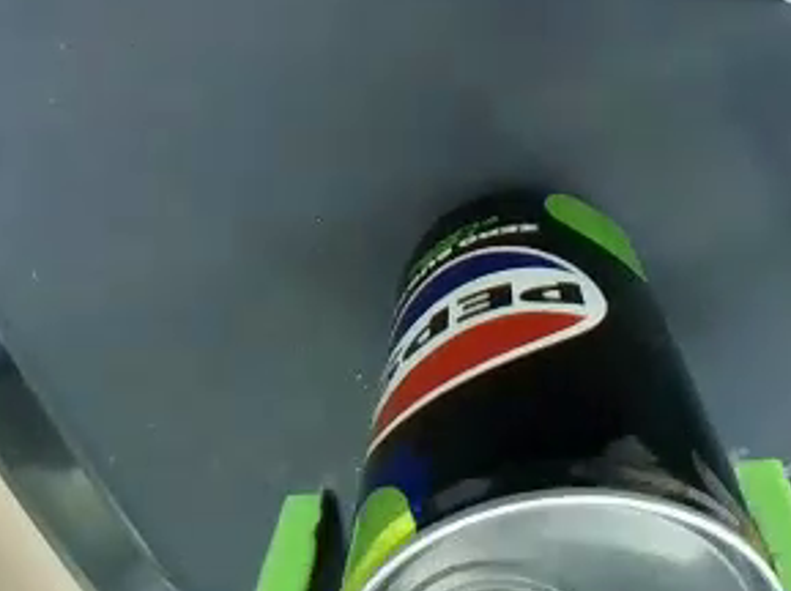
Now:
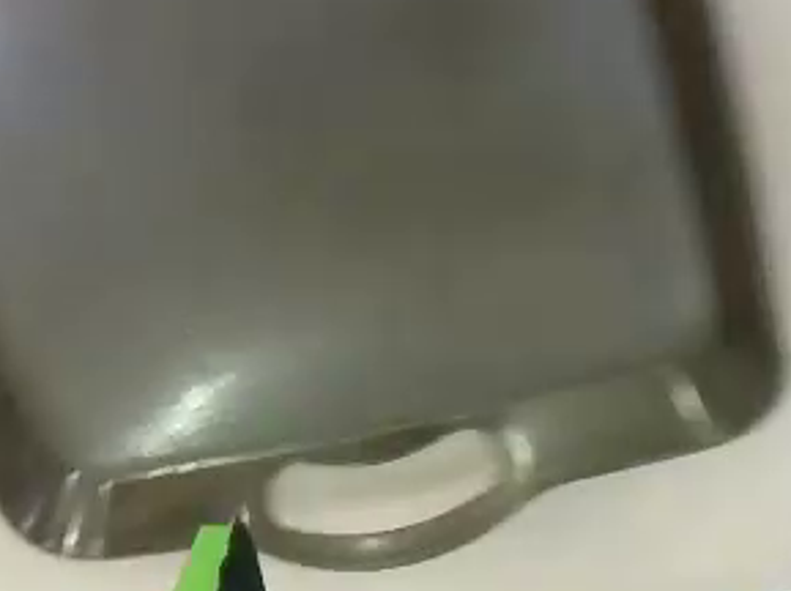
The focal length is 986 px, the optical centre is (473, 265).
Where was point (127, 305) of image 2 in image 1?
out of view
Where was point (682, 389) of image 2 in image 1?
out of view
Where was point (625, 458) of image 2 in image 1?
out of view
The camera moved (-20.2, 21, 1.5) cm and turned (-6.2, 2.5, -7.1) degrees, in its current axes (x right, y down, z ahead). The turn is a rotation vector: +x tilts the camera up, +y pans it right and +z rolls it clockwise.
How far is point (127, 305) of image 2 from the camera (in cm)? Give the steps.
Same point in image 1: out of view, so can't triangulate
Depth by eye ≈ 32.3 cm
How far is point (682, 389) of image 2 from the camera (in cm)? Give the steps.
Same point in image 1: out of view, so can't triangulate
Depth by eye ≈ 32.8 cm
